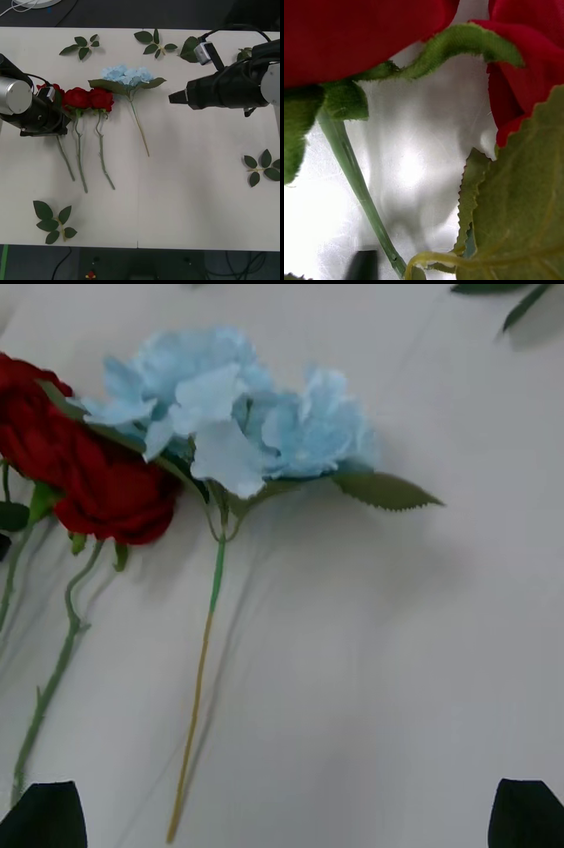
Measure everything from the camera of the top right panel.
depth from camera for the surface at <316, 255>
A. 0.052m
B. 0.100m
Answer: B. 0.100m
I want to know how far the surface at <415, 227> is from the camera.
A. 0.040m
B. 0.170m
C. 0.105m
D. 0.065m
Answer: C. 0.105m
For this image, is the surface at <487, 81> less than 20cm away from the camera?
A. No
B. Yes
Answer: B. Yes
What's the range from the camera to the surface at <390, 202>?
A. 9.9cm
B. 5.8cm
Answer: A. 9.9cm
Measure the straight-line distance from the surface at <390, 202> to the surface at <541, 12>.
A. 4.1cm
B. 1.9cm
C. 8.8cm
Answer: C. 8.8cm
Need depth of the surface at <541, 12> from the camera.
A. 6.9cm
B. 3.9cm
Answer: A. 6.9cm
